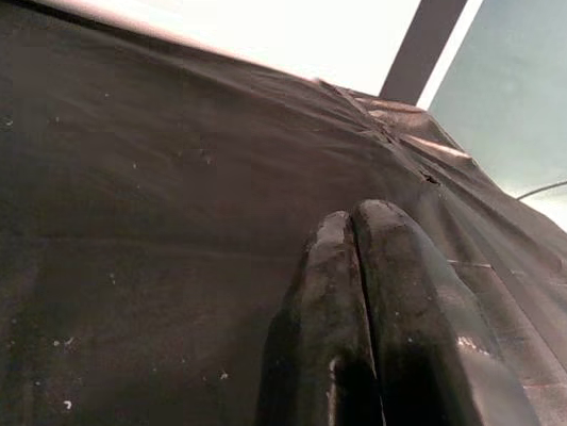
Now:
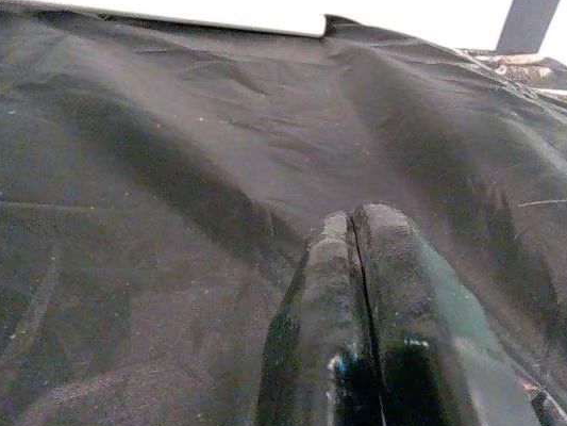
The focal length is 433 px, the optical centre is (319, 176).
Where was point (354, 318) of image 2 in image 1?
on the gripper
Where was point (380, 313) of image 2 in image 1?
on the gripper
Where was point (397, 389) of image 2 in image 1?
on the gripper
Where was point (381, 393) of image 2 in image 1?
on the gripper
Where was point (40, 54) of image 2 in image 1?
out of view
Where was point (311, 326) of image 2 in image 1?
on the gripper
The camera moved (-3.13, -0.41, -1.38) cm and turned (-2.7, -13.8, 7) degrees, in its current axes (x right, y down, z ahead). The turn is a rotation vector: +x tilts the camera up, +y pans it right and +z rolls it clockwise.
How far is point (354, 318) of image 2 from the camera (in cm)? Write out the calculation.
Match in image 1: it moves with the camera, so can't triangulate
Depth by eye ≈ 6.2 cm
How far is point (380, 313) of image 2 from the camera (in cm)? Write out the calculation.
Match in image 1: it moves with the camera, so can't triangulate
Depth by eye ≈ 6.2 cm
